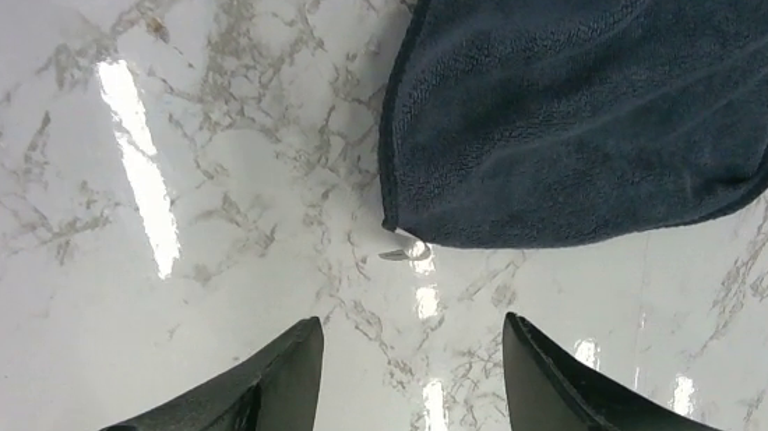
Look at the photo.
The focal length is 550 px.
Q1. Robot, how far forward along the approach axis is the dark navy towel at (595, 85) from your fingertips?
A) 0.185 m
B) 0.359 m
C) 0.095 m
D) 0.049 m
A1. C

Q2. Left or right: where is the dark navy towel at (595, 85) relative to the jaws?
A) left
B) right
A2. B

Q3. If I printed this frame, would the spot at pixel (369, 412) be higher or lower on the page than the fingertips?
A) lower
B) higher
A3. A

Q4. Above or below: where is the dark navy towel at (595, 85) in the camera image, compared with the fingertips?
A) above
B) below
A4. A

